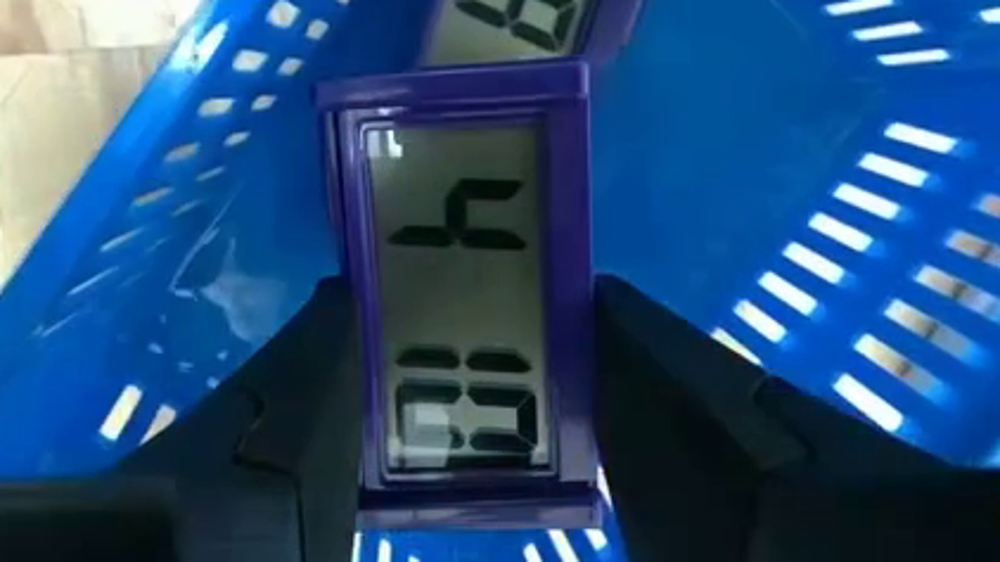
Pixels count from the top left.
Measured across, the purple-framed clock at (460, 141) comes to three centimetres.
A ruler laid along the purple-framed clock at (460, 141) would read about six centimetres.
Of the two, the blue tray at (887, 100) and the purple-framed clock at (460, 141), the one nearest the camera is the purple-framed clock.
